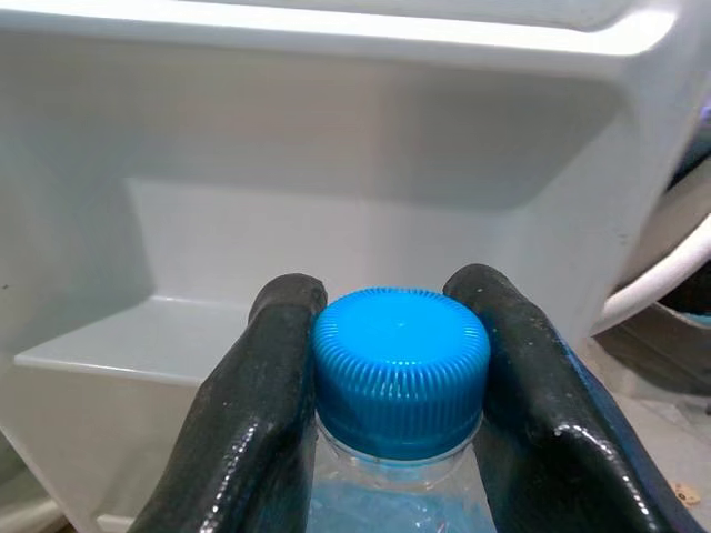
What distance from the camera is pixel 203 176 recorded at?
255mm

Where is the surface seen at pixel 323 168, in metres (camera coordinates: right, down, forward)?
(-0.017, -0.050, 0.239)

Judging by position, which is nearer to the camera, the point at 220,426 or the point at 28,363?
the point at 220,426

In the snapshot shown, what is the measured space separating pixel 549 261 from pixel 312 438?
18.6cm

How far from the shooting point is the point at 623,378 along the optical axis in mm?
1113

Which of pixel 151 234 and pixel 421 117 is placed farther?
pixel 151 234

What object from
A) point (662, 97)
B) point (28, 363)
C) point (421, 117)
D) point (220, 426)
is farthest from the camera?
point (28, 363)

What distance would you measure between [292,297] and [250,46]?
4.52 inches

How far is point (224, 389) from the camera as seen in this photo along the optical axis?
0.199ft

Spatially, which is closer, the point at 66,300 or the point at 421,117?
the point at 421,117

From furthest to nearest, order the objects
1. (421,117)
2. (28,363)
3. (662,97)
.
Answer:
(28,363) → (421,117) → (662,97)

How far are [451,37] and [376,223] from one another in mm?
124

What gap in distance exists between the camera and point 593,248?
0.19 meters

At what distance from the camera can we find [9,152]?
254 millimetres

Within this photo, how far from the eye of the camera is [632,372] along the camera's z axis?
1132 millimetres

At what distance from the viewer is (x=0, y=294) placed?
0.929 feet

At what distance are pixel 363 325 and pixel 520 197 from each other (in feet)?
0.58

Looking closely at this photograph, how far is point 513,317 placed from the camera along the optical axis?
7.4cm

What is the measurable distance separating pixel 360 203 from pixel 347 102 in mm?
59

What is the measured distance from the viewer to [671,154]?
14.6 centimetres

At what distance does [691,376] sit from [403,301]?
137.3 centimetres

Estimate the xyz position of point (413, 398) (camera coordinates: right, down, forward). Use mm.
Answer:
(8, 19, 64)

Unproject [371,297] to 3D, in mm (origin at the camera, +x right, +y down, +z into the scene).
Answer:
(3, 6, 82)
